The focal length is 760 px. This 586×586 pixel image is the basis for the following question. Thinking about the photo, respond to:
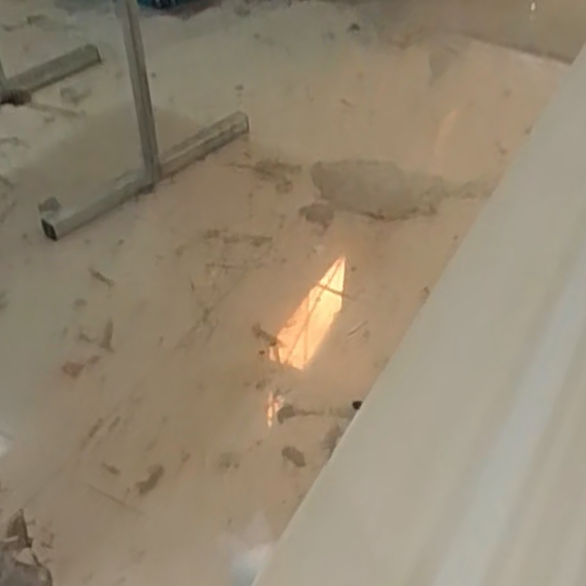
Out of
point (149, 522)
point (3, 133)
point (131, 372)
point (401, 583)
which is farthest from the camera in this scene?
point (3, 133)

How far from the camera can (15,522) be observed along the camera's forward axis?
1491 millimetres

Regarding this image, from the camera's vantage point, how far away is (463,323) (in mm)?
741

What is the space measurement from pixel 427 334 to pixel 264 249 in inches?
61.78

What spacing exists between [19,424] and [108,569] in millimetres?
461

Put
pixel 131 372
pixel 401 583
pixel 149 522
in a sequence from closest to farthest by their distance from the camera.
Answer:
pixel 401 583 → pixel 149 522 → pixel 131 372

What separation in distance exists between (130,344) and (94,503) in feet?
1.666

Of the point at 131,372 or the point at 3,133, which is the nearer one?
the point at 131,372

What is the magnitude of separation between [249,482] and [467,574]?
44.75 inches

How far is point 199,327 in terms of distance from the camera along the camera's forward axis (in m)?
1.987

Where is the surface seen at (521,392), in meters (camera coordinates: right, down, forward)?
(0.209, 0.091, 0.686)

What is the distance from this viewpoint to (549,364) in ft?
2.355

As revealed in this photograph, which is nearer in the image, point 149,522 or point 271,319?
point 149,522

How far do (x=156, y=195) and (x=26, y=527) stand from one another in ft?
4.157

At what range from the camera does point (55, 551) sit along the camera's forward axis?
1453mm

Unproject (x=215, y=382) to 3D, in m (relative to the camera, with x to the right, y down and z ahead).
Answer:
(-0.194, 0.228, 1.893)

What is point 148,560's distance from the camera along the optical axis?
1.465 meters

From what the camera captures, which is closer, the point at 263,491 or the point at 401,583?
the point at 401,583

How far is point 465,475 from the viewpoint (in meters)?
0.620

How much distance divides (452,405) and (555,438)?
93 millimetres

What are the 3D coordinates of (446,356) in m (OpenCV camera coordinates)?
(0.142, 0.060, 0.704)

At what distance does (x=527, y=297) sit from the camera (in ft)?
2.578

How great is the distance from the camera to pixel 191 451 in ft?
5.584
